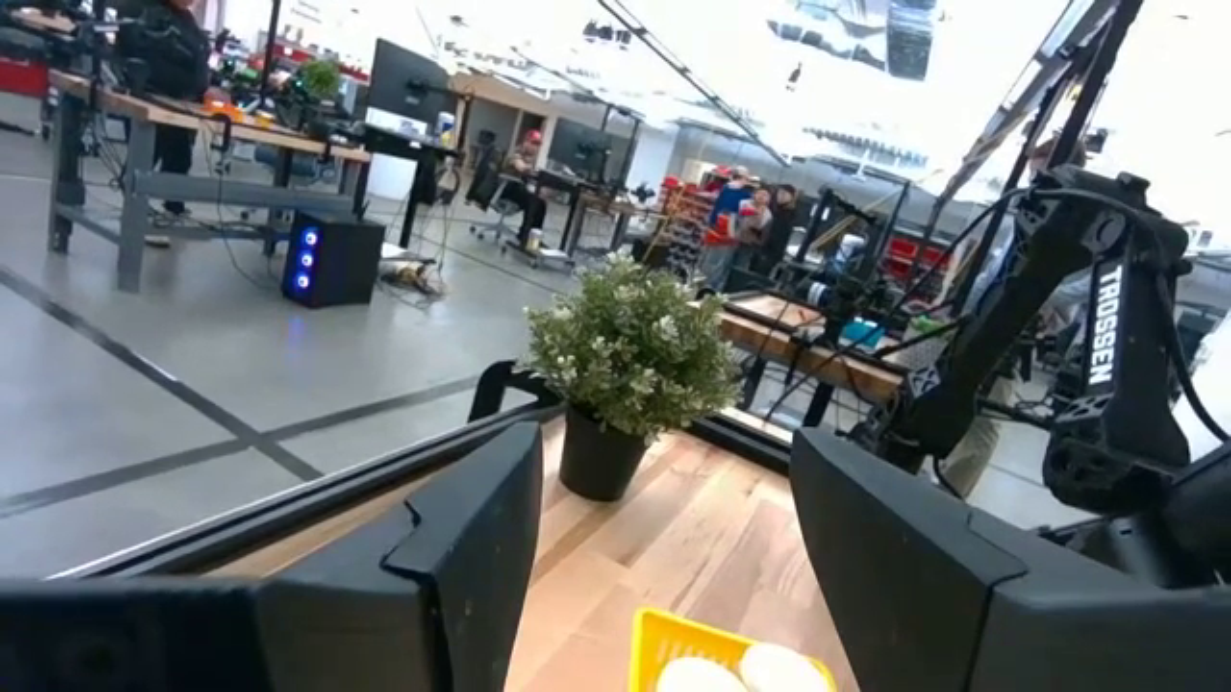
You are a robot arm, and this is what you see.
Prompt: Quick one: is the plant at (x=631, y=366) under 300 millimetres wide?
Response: yes

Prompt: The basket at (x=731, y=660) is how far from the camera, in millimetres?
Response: approximately 339 millimetres

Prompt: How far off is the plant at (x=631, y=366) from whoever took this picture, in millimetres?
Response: approximately 500 millimetres

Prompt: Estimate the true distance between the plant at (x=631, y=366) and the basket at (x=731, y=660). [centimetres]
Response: approximately 23 centimetres

